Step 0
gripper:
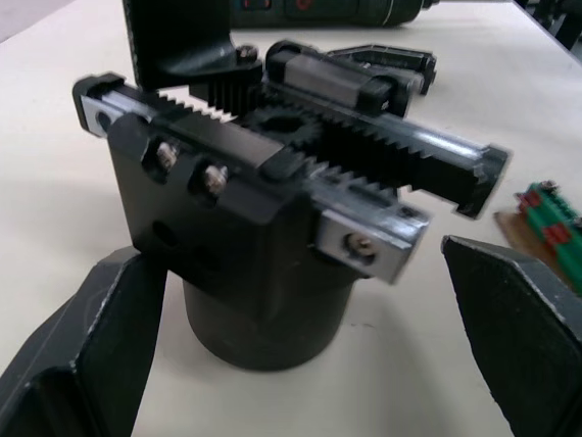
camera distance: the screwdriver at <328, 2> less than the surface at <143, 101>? no
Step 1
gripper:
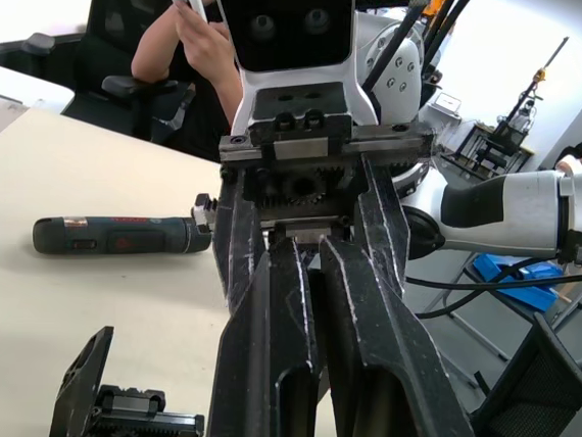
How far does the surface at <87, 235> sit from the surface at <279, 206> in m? about 0.267 m
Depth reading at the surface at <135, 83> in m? about 0.983 m
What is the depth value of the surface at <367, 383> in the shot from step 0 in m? about 0.103 m
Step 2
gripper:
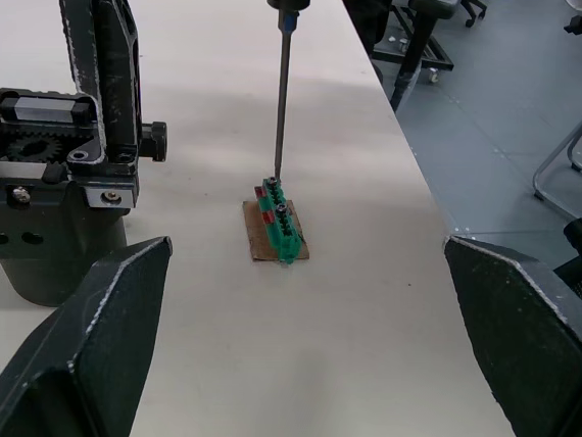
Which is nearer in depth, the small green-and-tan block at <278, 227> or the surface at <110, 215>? the surface at <110, 215>
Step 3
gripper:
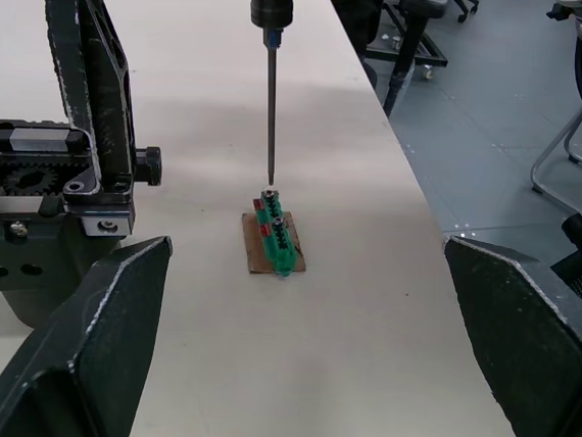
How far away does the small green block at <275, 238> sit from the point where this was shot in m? about 0.190 m
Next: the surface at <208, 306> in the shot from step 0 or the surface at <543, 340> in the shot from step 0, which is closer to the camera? the surface at <543, 340> in the shot from step 0
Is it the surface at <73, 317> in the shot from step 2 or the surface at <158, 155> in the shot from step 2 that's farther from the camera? the surface at <158, 155> in the shot from step 2
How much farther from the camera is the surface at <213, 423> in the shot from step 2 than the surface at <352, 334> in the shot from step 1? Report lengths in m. 0.074 m
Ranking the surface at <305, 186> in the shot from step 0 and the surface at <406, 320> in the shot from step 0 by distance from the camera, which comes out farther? the surface at <406, 320> in the shot from step 0
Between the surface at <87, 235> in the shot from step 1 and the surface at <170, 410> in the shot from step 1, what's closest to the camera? the surface at <170, 410> in the shot from step 1
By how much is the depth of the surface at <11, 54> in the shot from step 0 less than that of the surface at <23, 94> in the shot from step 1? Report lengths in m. 0.652 m
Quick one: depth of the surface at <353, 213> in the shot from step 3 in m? about 0.232 m
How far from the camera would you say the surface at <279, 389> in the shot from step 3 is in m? about 0.154 m
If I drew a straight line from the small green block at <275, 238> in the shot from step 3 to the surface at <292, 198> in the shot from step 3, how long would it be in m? about 0.051 m
